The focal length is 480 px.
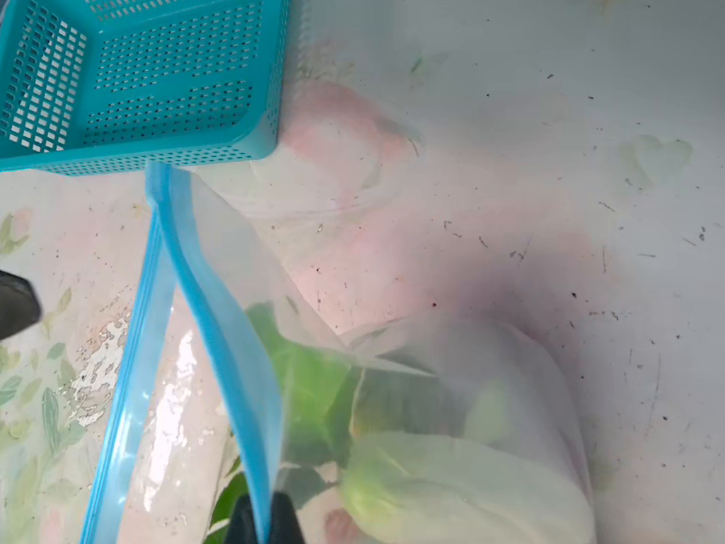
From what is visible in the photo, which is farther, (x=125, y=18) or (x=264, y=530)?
(x=125, y=18)

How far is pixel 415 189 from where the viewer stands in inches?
16.93

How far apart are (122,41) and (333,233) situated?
38.6cm

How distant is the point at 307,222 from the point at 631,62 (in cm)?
27.7

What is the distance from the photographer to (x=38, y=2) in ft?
1.61

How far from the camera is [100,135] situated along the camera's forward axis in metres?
0.53

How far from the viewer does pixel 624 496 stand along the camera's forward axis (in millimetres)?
358

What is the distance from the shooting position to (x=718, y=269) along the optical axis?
1.232ft

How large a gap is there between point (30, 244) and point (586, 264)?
1.898 ft

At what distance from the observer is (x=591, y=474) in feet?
1.19

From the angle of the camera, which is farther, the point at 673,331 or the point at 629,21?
the point at 629,21

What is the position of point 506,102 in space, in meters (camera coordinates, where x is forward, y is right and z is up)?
(0.429, 0.113, 0.133)

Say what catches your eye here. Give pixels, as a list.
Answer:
- zipper (212,316)

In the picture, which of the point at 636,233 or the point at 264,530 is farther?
the point at 636,233

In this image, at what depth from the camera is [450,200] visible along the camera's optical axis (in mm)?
421

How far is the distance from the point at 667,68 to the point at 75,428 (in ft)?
1.96

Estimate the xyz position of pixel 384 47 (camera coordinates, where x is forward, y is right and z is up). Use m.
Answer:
(0.466, 0.018, 0.202)

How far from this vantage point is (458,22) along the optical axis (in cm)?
45.3
